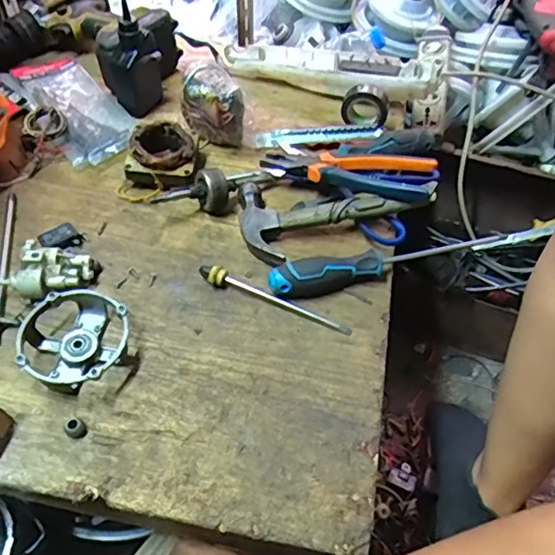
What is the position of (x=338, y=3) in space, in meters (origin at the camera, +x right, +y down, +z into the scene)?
(0.100, -0.452, 0.907)

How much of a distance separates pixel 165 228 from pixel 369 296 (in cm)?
22.8

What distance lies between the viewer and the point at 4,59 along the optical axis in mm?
730

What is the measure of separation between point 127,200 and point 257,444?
12.29 inches

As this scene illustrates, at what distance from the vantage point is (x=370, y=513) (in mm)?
422

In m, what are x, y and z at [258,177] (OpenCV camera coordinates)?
(-0.021, -0.113, 0.620)

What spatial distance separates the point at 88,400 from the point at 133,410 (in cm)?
4.1

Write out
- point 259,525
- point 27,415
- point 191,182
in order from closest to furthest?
point 259,525
point 27,415
point 191,182

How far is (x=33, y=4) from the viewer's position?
752 millimetres

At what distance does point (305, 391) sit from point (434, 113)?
495 mm

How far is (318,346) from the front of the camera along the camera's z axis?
1.673 ft

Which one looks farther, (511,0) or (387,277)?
(511,0)

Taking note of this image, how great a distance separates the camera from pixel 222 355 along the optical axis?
0.501 metres

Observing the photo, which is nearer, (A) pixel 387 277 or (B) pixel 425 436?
(A) pixel 387 277

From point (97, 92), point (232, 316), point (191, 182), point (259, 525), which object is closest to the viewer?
point (259, 525)

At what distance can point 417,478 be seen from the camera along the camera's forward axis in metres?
0.741

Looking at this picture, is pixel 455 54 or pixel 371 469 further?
pixel 455 54

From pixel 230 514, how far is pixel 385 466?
400 millimetres

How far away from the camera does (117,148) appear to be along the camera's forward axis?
642 millimetres

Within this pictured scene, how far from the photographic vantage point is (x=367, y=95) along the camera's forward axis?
664 millimetres

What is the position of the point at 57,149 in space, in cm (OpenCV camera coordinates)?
(-26.1, -15.2, 65.1)

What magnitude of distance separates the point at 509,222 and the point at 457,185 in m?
0.164

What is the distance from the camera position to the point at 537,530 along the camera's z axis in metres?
0.335
